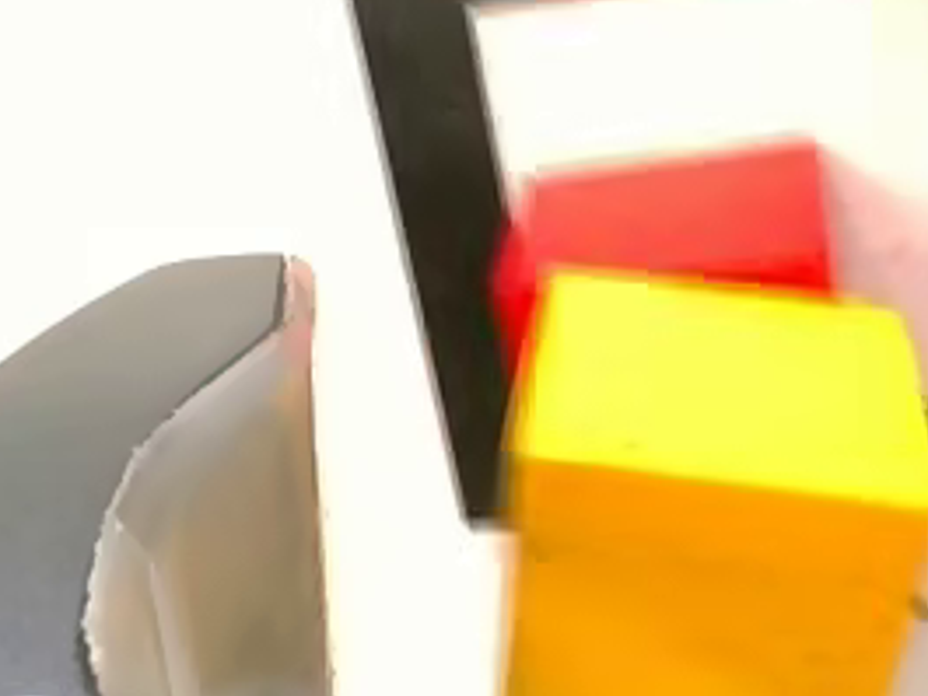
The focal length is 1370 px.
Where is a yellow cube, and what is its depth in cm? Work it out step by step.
Pixel: (726, 498)
Edge pixels: (507, 495), (926, 559)
Size in the image = √((926 − 507)² + (559 − 495)²) = 424 px
True size ≈ 4.0 cm
Depth = focal length × true size / size in the image = 1370 × 4.0 / 424 = 12.9 cm
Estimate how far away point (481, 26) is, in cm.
19.6
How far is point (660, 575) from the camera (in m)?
0.14
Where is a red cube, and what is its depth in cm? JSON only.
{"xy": [737, 218], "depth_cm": 17.9}
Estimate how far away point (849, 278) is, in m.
0.20
